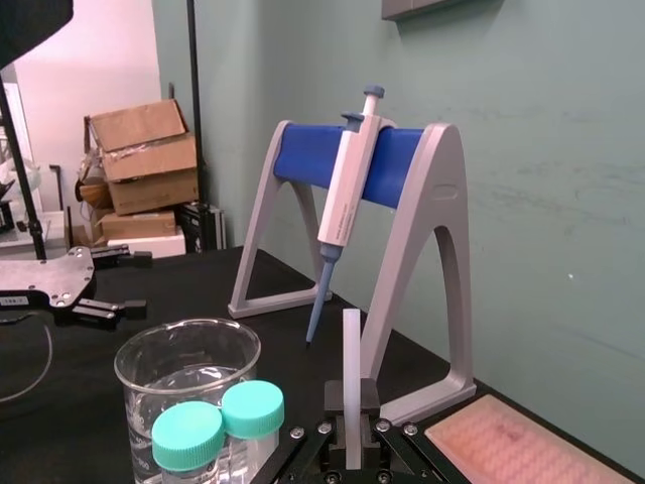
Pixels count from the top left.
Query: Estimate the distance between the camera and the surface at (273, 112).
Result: 1.30 metres, roughly.
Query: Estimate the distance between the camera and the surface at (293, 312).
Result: 0.60 metres, roughly.
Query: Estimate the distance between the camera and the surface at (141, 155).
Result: 1.69 metres, roughly.
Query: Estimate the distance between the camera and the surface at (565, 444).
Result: 0.29 metres, roughly.
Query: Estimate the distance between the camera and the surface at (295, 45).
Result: 1.14 metres, roughly.
